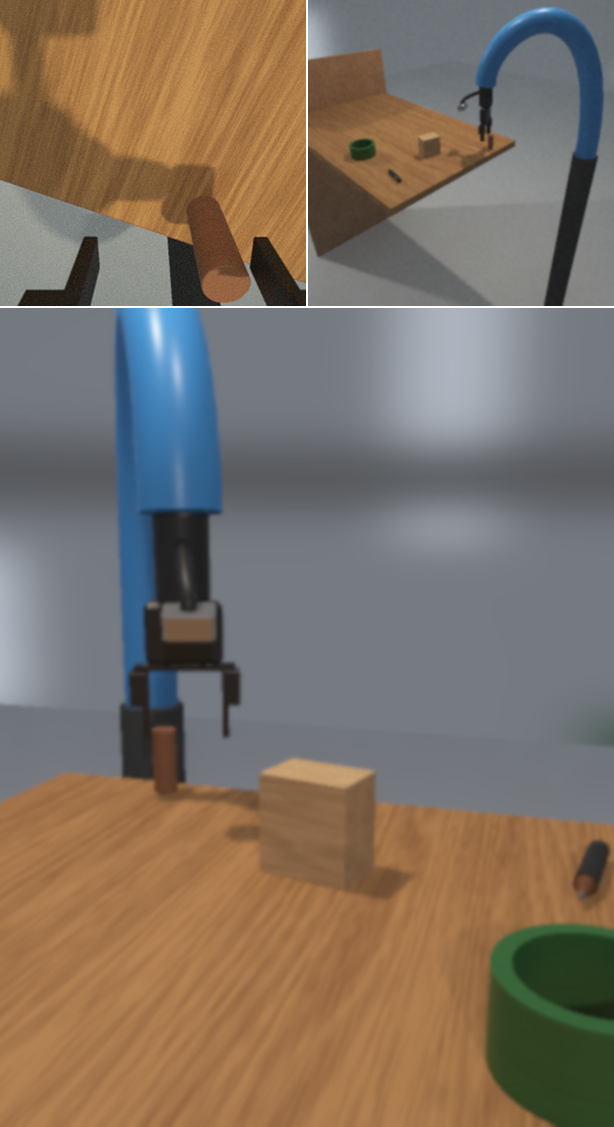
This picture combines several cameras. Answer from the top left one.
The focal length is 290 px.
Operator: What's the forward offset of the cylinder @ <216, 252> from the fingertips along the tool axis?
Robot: 0.5cm.
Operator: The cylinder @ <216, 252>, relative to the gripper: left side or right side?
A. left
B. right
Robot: B
